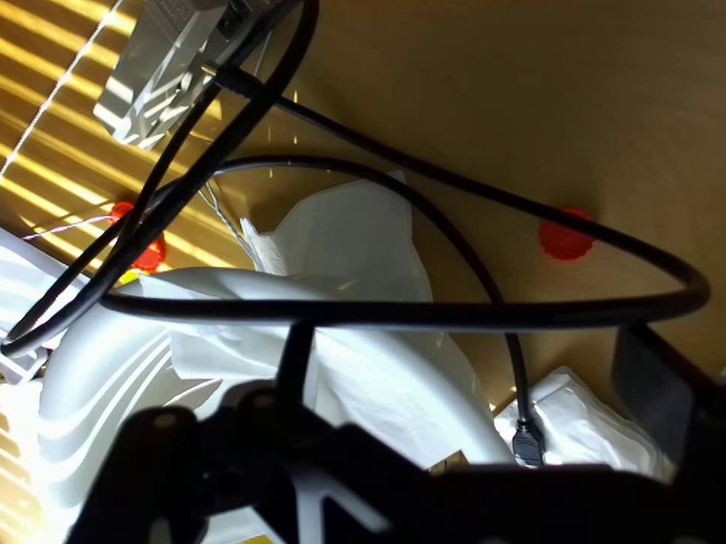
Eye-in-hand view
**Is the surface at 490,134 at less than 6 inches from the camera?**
nope

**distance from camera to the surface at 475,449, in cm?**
21.0 centimeters

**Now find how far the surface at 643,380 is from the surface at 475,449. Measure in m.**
0.084 meters

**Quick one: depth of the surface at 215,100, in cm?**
38.2 centimeters

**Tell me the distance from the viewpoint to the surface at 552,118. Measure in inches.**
12.3 inches

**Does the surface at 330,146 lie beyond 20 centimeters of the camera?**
yep

